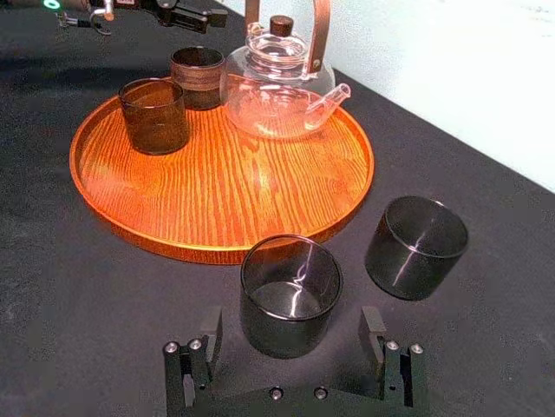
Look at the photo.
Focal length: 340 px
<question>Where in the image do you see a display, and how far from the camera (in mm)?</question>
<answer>I don't see a display.</answer>
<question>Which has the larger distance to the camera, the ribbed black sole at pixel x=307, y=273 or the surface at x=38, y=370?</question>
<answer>I don't see any ribbed black sole in this image.</answer>
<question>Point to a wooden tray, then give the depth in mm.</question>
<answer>x=234, y=191, 348 mm</answer>
